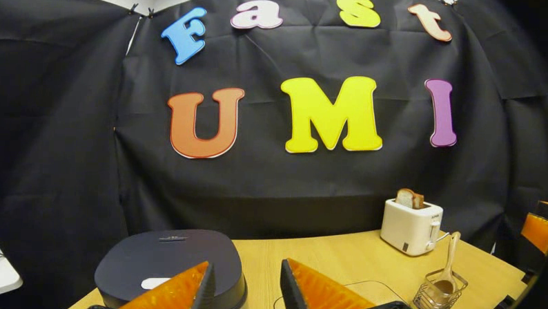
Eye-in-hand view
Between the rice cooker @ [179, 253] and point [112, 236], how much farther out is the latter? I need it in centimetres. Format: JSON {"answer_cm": 39.6}
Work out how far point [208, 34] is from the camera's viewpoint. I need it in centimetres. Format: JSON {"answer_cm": 76.0}
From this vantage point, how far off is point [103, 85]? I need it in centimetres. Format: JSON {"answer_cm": 67.9}
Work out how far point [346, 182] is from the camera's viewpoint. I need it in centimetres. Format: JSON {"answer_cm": 66.2}
